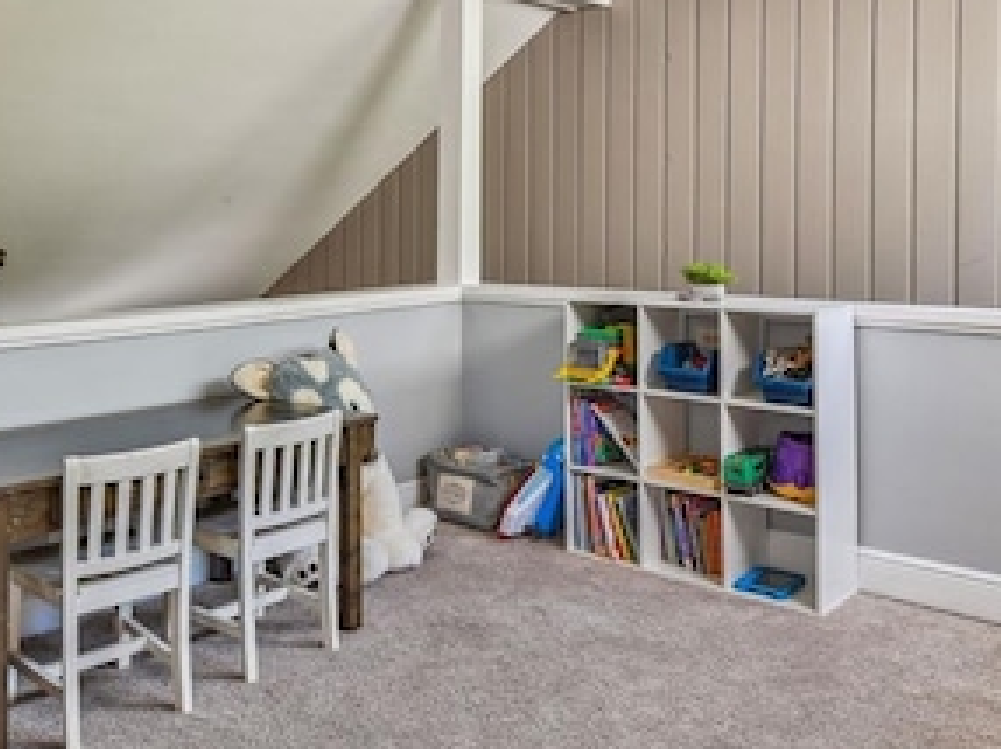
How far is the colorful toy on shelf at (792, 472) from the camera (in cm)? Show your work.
Endpoints: (793, 430), (793, 501)
Actual span ≈ 23.0 cm
Span in the image = 501 - 430 = 71 px
Focal length ≈ 1050 px
Distance = focal length × actual span / span in the image = 1050 × 23.0 / 71 = 340.1 cm
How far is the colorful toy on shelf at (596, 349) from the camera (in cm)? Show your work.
Endpoints: (564, 353), (632, 353)
Actual span ≈ 25.3 cm
Span in the image = 632 - 564 = 68 px
Distance = focal length × actual span / span in the image = 1050 × 25.3 / 68 = 390.7 cm
